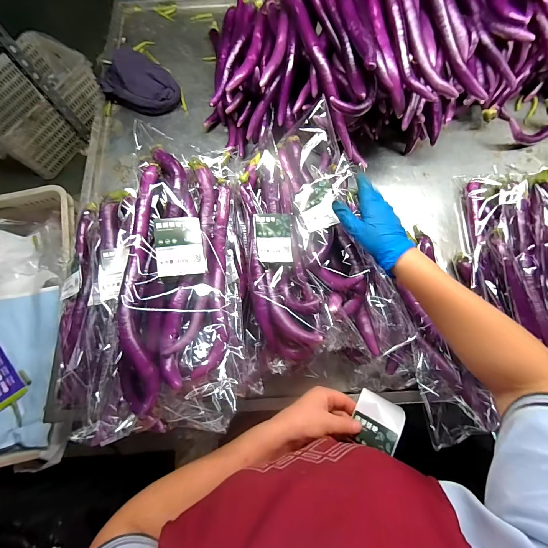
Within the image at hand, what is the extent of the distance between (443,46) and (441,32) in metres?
0.022

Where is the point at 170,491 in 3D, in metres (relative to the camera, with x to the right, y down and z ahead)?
(-0.118, 0.250, 0.351)

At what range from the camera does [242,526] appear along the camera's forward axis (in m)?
0.241

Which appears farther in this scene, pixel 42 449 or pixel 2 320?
pixel 2 320

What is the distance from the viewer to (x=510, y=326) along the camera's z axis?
0.326 m

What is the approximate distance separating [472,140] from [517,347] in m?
0.573

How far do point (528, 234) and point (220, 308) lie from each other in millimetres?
575

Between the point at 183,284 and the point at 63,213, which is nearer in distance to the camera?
the point at 183,284

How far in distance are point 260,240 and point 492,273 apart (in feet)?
1.344

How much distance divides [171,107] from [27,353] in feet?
2.126

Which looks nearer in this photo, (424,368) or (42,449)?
(424,368)

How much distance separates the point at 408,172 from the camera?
665 millimetres

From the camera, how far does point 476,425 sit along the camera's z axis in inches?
16.89

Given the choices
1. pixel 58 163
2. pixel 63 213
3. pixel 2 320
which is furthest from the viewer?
pixel 58 163

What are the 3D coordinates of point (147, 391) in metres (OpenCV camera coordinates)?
(-0.142, 0.131, 0.338)

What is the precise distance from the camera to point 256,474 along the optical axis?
298 mm

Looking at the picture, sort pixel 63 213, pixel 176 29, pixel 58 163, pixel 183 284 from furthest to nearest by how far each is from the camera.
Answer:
pixel 58 163
pixel 176 29
pixel 63 213
pixel 183 284

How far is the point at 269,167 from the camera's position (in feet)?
1.579

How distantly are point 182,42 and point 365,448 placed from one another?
3.281 ft

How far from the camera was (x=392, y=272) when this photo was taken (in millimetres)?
387

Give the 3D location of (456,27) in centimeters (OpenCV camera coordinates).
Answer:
(33.2, -44.8, 51.1)

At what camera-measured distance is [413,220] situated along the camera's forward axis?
631mm

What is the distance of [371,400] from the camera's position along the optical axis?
41.3 centimetres
